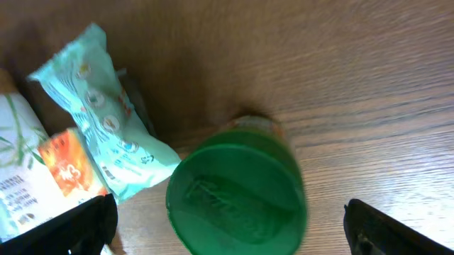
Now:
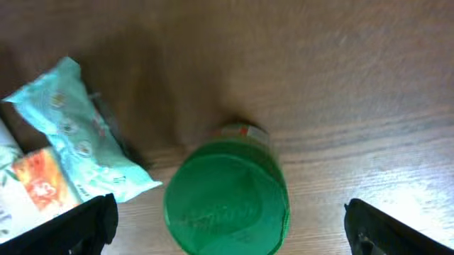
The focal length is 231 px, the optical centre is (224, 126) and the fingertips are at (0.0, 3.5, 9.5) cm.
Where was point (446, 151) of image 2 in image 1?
out of view
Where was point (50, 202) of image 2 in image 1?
[75, 186]
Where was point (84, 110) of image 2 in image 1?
[110, 82]
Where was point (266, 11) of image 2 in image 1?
out of view
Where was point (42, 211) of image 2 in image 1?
[68, 196]
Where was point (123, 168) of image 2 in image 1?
[150, 146]
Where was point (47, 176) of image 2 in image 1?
[72, 158]
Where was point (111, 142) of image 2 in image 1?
[138, 121]
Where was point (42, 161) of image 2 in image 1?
[67, 142]
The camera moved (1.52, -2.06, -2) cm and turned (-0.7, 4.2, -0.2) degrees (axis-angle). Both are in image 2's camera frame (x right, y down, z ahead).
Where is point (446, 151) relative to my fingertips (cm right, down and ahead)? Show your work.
In image 1: out of view, so can't triangulate
Depth ~ 17.5 cm
Right of the camera ~ 17.0 cm
Down from the camera ~ 1.9 cm
From the fingertips = (right, down, depth) - fingertips = (17.0, 1.9, 17.5) - (0.0, 3.5, 9.5) = (17.0, -1.6, 8.0) cm
Between the fingers? no
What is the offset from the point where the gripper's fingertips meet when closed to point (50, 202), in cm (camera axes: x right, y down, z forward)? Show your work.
In image 1: (75, 186)
Lens distortion: small, but the shift is too small to rely on once the turn is undone
Depth ~ 20.9 cm
Right of the camera ~ -16.0 cm
Down from the camera ~ 7.0 cm
From the fingertips = (right, down, depth) - fingertips = (-16.0, 7.0, 20.9) - (0.0, 3.5, 9.5) = (-16.0, 3.5, 11.4) cm
Between the fingers? no
